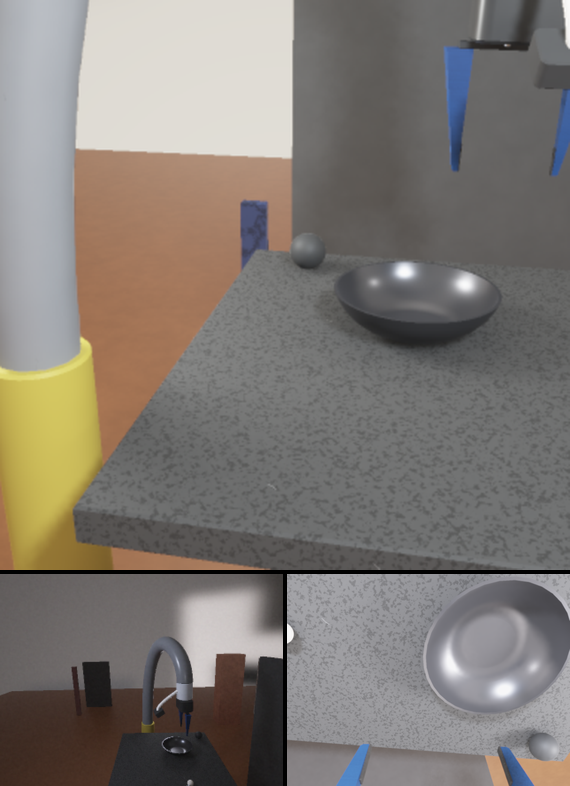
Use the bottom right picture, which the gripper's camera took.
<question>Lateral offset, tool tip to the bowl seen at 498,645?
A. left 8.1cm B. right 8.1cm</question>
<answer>B</answer>
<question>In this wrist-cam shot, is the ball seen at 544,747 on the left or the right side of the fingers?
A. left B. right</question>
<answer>B</answer>
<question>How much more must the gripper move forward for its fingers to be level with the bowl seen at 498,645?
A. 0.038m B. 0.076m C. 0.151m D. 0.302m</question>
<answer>C</answer>
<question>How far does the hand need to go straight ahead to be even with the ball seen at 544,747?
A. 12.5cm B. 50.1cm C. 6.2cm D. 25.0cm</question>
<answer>A</answer>
